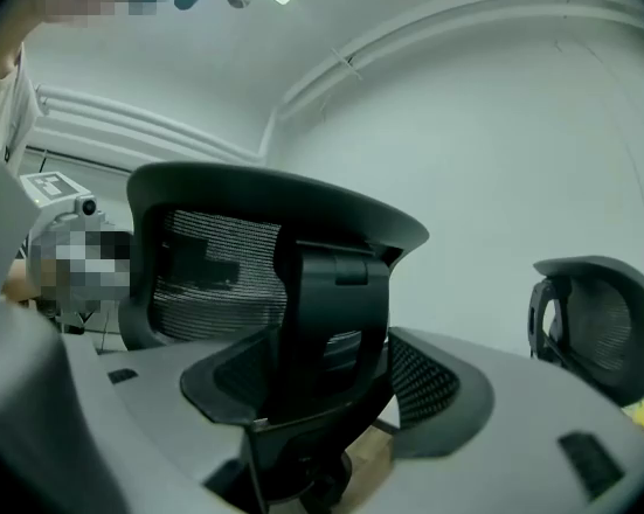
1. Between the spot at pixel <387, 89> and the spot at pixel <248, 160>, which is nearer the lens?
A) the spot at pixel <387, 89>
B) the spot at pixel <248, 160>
A
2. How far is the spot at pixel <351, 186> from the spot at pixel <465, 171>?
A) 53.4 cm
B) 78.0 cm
B
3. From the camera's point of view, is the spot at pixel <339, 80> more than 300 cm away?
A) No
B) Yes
A
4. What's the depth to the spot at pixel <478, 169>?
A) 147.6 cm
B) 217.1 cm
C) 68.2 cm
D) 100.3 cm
C
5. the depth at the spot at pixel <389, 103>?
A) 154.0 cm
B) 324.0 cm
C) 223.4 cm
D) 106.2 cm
D
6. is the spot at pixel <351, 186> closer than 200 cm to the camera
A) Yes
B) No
A
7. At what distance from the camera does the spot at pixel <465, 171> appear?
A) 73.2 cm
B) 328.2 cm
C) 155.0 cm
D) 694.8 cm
A
